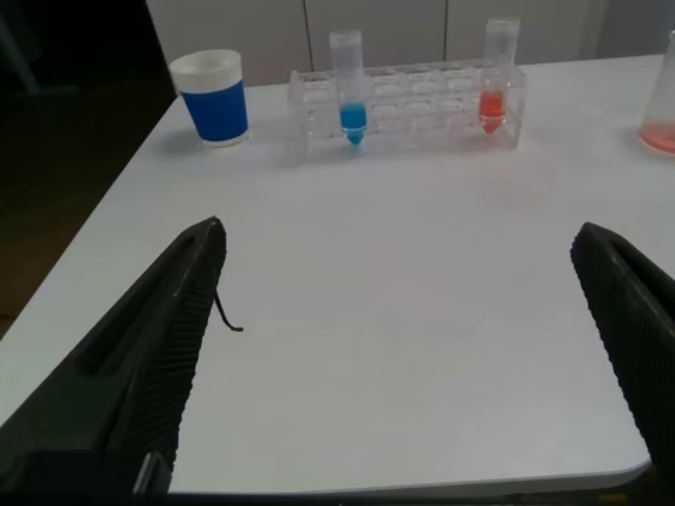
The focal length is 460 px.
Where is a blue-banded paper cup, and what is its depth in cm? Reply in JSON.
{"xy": [206, 72], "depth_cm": 46.7}
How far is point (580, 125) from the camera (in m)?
0.508
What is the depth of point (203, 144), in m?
0.541
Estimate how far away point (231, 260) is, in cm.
37.4
